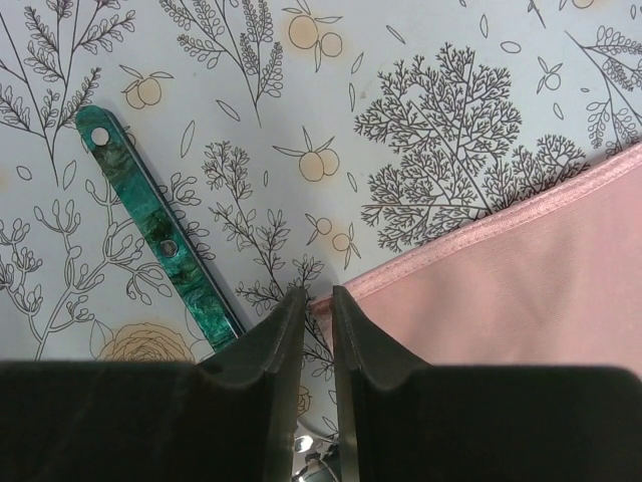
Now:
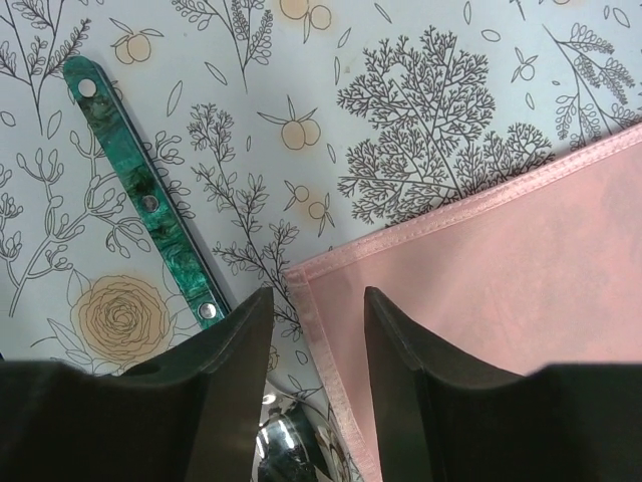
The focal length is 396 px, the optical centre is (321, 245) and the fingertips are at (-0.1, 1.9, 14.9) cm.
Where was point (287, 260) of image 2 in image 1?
[313, 296]
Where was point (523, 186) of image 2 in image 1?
[558, 199]
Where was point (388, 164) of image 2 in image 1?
[413, 188]
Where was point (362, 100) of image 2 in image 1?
[381, 125]
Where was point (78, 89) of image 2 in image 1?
[91, 139]
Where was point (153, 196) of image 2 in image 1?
[172, 240]
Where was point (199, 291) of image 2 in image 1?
[224, 336]
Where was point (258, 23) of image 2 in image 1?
[268, 56]
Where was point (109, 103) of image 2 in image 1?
[123, 150]
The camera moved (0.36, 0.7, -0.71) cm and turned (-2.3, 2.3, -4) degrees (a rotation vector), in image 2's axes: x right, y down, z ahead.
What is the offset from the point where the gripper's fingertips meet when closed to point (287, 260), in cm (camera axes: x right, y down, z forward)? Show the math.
Same point in image 1: (313, 296)
Lens distortion: small
Without the rotation = (313, 296) rotated by (2.3, -2.3, 4) degrees = (294, 279)
Parallax in y = 279 - 260 = 19 px
Pixels from centre = 279 - 245 = 34 px
Depth = (focal length * move down - pixels from centre * move ahead) / parallax = (396 * 0.7 - 34 * (-0.71)) / 19 = (277.2 - (-24.14)) / 19 = 301.34 / 19 = 15.9 cm
Right of the camera = (x - centre x) * depth / focal length = (287 - 321) * 15.9 / 396 = -1.4 cm
Down from the camera = (y - centre y) * depth / focal length = (260 - 245) * 15.9 / 396 = 0.6 cm
From the fingertips = (right, down, depth) - fingertips = (-1.4, 0.6, 15.9) - (-0.1, 1.9, 14.9) = (-1.3, -1.3, 1.0) cm
Between the fingers? no
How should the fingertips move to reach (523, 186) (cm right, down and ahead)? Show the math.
Same point in image 1: (558, 199)
Lens distortion: small
Without the rotation = (558, 199) rotated by (2.3, -2.3, 4) degrees = (541, 200)
Parallax in x = 541 - 523 = 18 px
Pixels from centre = 541 - 321 = 220 px
Depth = (focal length * move right - pixels from centre * move ahead) / parallax = (396 * 0.36 - 220 * (-0.71)) / 18 = (142.56 - (-156.2)) / 18 = 298.76 / 18 = 16.6 cm
Right of the camera = (x - centre x) * depth / focal length = (523 - 321) * 16.6 / 396 = 8.5 cm
Down from the camera = (y - centre y) * depth / focal length = (186 - 245) * 16.6 / 396 = -2.5 cm
From the fingertips = (right, down, depth) - fingertips = (8.5, -2.5, 16.6) - (-0.1, 1.9, 14.9) = (8.6, -4.4, 1.7) cm
Between the fingers? no
